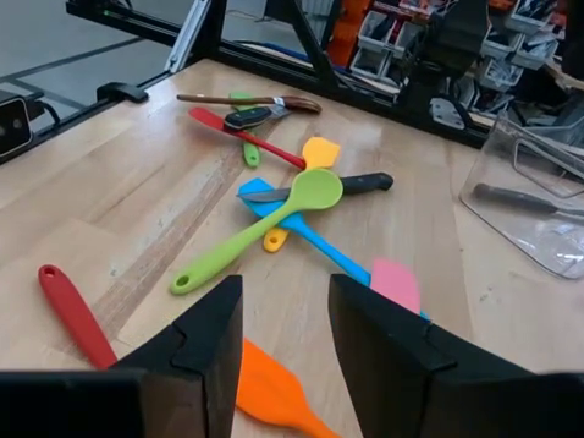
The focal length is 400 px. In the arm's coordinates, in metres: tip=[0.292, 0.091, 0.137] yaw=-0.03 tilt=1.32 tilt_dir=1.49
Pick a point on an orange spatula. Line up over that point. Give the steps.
Orange spatula: pixel (270, 395)
Spot straight below the gripper: below the picture
Error right in the picture ≈ 0.029 m
Error up in the picture ≈ 0.050 m
Picture right, in the arm's axes = (cos(yaw), sin(yaw)) = (cos(-0.03), sin(-0.03)) = (1.000, -0.030)
Picture up, in the arm's axes = (-sin(yaw), cos(yaw)) = (0.030, 1.000)
Move = error right × picture right + error up × picture up = 0.029 × (1.000, -0.030) + 0.050 × (0.030, 1.000) = (0.031, 0.049) m
Target = tip + move = (0.292, 0.091) + (0.031, 0.049) = (0.323, 0.140) m
Distance to move = √(0.031² + 0.049²) = 0.058 m
Lined up before the move (within 0.02 m)? 0.058 ≥ 0.02, so no
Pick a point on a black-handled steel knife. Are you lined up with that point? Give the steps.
Black-handled steel knife: pixel (379, 181)
Spot straight below the gripper: below the picture
Error right in the picture ≈ 0.160 m
Error up in the picture ≈ 0.307 m
Picture right, in the arm's axes = (cos(yaw), sin(yaw)) = (cos(-0.03), sin(-0.03)) = (1.000, -0.030)
Picture up, in the arm's axes = (-sin(yaw), cos(yaw)) = (0.030, 1.000)
Move = error right × picture right + error up × picture up = 0.160 × (1.000, -0.030) + 0.307 × (0.030, 1.000) = (0.169, 0.302) m
Target = tip + move = (0.292, 0.091) + (0.169, 0.302) = (0.461, 0.393) m
Distance to move = √(0.169² + 0.302²) = 0.346 m
Lined up (within 0.02 m)? 0.346 ≥ 0.02, so no
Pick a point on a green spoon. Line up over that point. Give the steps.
Green spoon: pixel (315, 190)
Spot straight below the gripper: below the picture
Error right in the picture ≈ 0.073 m
Error up in the picture ≈ 0.239 m
Picture right, in the arm's axes = (cos(yaw), sin(yaw)) = (cos(-0.03), sin(-0.03)) = (1.000, -0.030)
Picture up, in the arm's axes = (-sin(yaw), cos(yaw)) = (0.030, 1.000)
Move = error right × picture right + error up × picture up = 0.073 × (1.000, -0.030) + 0.239 × (0.030, 1.000) = (0.080, 0.237) m
Target = tip + move = (0.292, 0.091) + (0.080, 0.237) = (0.372, 0.328) m
Distance to move = √(0.080² + 0.237²) = 0.250 m
Lined up before the move (within 0.02 m)? 0.250 ≥ 0.02, so no
